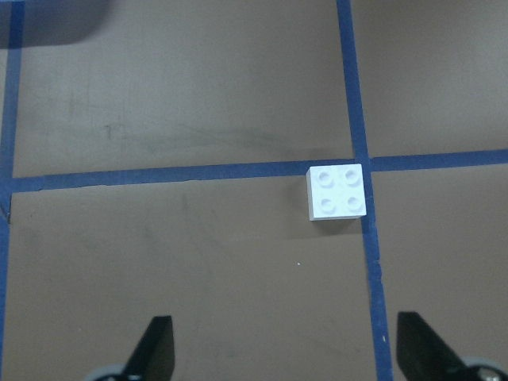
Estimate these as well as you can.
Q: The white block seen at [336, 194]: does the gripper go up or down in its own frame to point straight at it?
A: up
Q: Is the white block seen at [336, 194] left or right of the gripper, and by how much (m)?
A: right 0.036 meters
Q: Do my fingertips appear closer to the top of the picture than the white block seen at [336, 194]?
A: no
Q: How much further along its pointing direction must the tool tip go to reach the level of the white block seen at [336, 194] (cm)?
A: about 6.7 centimeters
